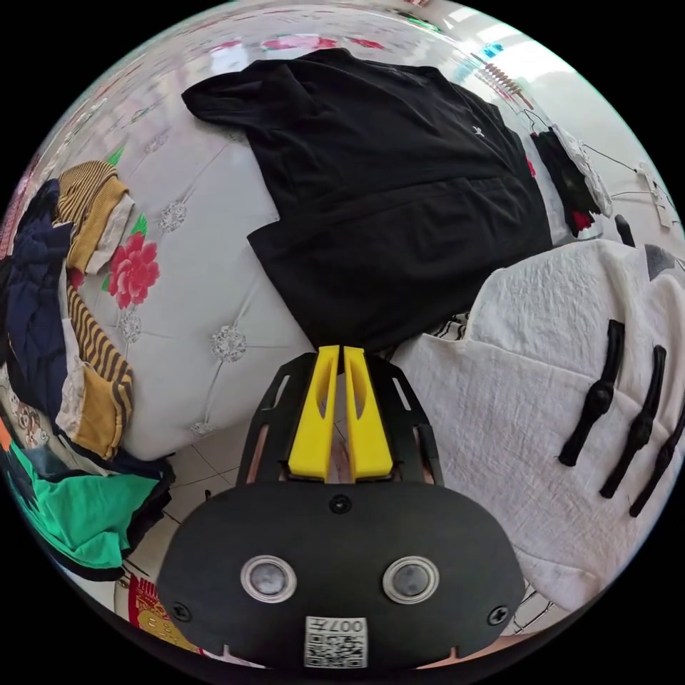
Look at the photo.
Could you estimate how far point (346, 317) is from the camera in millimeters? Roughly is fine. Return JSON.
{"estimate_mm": 198}
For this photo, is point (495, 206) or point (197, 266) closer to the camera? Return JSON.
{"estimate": "point (197, 266)"}
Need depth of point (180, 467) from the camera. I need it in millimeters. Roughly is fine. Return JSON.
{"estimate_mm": 1016}
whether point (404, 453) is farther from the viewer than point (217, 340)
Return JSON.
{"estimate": false}
